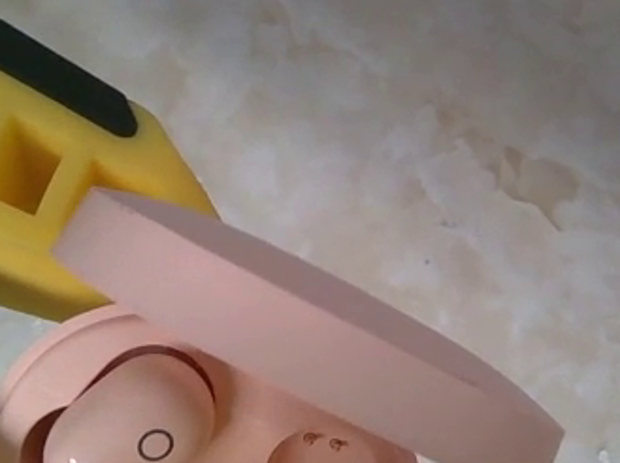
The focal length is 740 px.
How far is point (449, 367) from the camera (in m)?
0.072
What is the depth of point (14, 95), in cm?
9.2
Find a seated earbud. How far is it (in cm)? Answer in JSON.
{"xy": [142, 420], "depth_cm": 8.7}
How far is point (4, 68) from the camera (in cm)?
9.1
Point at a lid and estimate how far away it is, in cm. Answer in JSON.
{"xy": [210, 283], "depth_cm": 7.0}
